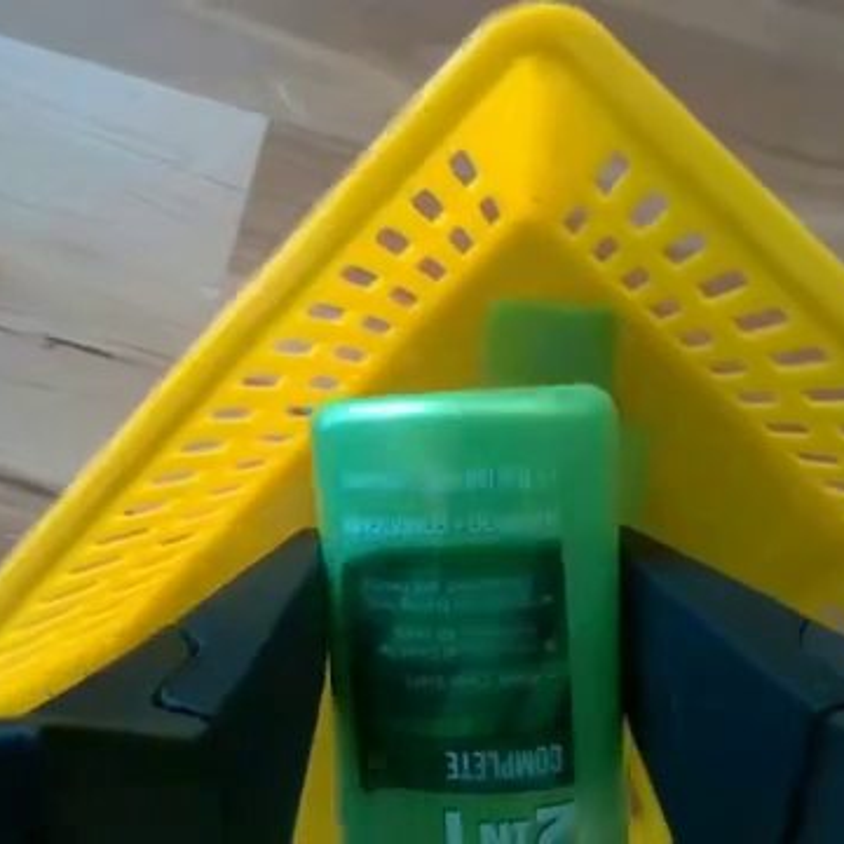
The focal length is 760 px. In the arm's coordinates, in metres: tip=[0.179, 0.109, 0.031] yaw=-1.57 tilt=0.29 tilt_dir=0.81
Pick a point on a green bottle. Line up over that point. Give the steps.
Green bottle: pixel (463, 613)
Where the gripper would land: (475, 549)
Error right in the picture ≈ 0.001 m
Error up in the picture ≈ 0.000 m
Picture right, in the arm's axes = (cos(yaw), sin(yaw)) = (cos(-1.57), sin(-1.57)) = (0.001, -1.000)
Picture up, in the arm's axes = (-sin(yaw), cos(yaw)) = (1.000, 0.001)
Move = error right · picture right + error up · picture up = 0.001 · (0.001, -1.000) + 0.000 · (1.000, 0.001) = (0.000, -0.001) m
Goal = tip + move = (0.179, 0.109) + (0.000, -0.001) = (0.179, 0.108) m
Distance to move = √(0.000² + (-0.001)²) = 0.001 m
Lined up before moving (within 0.02 m)? 0.001 < 0.02, so yes
